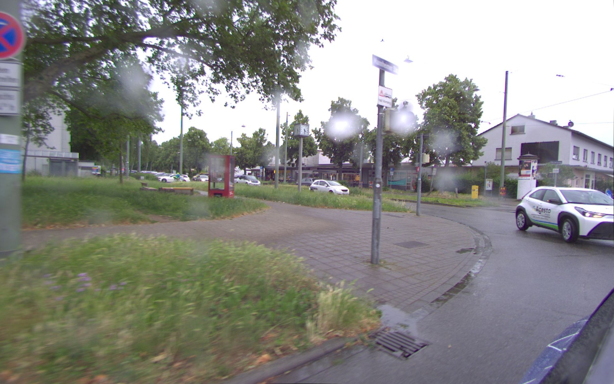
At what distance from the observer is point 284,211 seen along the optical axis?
12.6 metres

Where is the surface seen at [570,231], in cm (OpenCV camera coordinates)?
(743, 115, 883)

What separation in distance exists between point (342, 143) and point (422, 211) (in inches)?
1164

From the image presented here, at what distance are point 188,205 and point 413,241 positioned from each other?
7.20 m

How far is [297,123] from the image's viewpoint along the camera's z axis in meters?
21.2

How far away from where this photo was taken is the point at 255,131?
216 feet

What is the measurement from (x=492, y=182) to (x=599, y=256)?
27653 mm

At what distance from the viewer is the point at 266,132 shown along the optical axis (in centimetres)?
6778

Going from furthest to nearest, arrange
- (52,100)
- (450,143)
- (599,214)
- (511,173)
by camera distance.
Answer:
(511,173) → (450,143) → (52,100) → (599,214)

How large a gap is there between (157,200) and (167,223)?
10.1 ft

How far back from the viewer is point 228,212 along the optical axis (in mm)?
10452

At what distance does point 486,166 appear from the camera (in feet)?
131

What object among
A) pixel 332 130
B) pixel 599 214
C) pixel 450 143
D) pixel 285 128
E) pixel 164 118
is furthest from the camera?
pixel 285 128

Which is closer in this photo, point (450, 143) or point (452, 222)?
point (452, 222)

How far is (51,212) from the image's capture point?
775cm

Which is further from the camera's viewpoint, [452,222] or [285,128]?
[285,128]

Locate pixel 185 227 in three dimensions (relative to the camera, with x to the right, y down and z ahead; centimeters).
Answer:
(-300, 96, 810)

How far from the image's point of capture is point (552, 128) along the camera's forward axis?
113 feet

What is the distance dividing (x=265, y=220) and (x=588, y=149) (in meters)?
44.7

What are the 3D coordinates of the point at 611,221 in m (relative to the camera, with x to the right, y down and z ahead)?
(7.81, 0.80, 8.02)

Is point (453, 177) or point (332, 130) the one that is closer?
point (453, 177)

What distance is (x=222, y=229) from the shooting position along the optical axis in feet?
26.5

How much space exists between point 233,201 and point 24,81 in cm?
743
